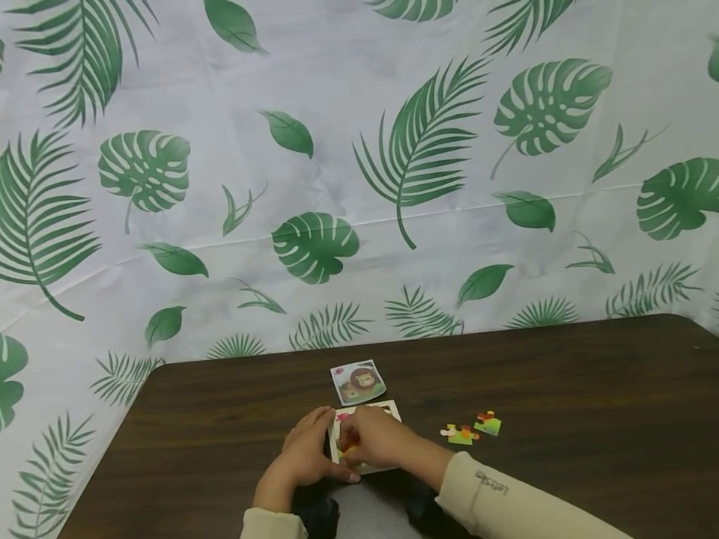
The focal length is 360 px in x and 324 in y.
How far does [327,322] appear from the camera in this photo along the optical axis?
68.5 centimetres

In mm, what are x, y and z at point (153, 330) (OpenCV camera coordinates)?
(-390, 128, 639)

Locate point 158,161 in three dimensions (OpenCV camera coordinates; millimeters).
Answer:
(-303, -181, 512)

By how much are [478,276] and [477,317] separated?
3.73 inches

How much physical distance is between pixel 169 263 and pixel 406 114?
0.468 metres

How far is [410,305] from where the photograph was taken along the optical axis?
68.5 cm

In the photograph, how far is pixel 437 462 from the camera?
38.7cm

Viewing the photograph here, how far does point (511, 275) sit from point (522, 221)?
110 mm

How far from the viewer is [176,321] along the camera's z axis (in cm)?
64.7

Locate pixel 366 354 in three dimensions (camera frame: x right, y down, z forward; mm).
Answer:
(12, 181, 696)

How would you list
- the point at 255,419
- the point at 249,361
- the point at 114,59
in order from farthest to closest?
the point at 249,361 > the point at 255,419 > the point at 114,59

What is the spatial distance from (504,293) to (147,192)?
0.646 meters

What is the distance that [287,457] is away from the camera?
415 millimetres

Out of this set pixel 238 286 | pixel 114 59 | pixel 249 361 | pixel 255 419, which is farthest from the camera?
pixel 249 361

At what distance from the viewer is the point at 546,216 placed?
631 millimetres

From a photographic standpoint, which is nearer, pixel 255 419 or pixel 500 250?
pixel 255 419

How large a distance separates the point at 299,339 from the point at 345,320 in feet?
0.333

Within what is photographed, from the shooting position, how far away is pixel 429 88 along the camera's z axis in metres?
0.509

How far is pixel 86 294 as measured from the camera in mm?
520

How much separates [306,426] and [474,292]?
0.394 m

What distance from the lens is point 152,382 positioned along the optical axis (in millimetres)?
644

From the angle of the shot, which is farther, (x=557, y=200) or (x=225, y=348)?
(x=225, y=348)
